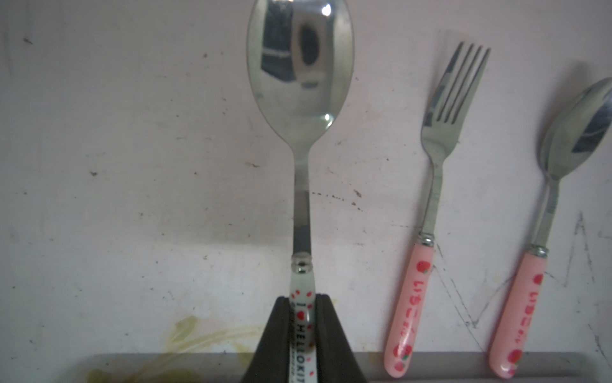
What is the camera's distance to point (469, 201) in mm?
133

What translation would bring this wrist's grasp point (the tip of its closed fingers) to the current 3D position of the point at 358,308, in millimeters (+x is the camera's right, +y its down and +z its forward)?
(35, 21, 40)

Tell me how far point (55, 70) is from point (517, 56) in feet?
0.784

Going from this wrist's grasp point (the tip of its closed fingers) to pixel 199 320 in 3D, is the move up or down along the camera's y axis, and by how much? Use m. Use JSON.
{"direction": "down", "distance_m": 0.022}

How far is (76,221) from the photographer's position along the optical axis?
4.30 inches

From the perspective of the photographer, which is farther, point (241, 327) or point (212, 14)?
point (241, 327)

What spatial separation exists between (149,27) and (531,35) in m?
0.203

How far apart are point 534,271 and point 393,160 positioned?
114 mm

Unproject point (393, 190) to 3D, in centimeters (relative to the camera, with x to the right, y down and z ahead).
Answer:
(5.3, 0.2, 12.6)

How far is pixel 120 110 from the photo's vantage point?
0.104 meters

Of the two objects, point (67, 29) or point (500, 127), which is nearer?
point (67, 29)

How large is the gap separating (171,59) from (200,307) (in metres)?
0.124

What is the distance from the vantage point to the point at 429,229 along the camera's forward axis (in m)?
0.125

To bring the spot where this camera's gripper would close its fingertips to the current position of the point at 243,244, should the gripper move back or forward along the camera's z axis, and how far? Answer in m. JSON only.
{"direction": "forward", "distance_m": 0.025}

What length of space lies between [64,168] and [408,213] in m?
0.183

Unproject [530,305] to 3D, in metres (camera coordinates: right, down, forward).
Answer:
(0.145, 0.070, 0.136)

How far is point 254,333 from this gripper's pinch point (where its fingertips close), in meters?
0.055

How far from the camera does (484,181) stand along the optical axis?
132 millimetres

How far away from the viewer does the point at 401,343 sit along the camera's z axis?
12.9cm

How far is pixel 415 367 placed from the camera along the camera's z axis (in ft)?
0.482

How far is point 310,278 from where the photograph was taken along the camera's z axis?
85mm

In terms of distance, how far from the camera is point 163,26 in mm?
101

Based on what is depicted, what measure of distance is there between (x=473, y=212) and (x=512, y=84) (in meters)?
0.073

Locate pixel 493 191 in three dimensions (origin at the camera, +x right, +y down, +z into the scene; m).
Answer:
(0.119, 0.002, 0.133)

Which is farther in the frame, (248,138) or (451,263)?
(451,263)
